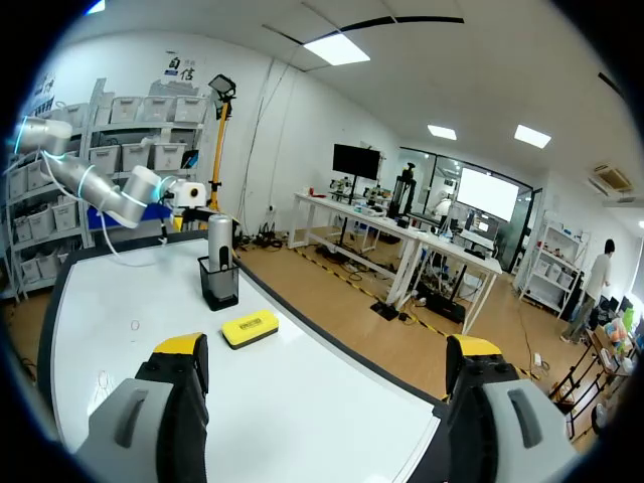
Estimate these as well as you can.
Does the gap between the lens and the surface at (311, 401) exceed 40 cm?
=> no
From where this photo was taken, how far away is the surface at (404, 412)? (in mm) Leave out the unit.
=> 249
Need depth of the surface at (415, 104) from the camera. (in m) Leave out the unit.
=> 2.795
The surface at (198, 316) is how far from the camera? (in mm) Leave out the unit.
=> 367
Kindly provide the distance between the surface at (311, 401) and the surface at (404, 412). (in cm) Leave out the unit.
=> 15.2
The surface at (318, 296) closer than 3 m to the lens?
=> yes
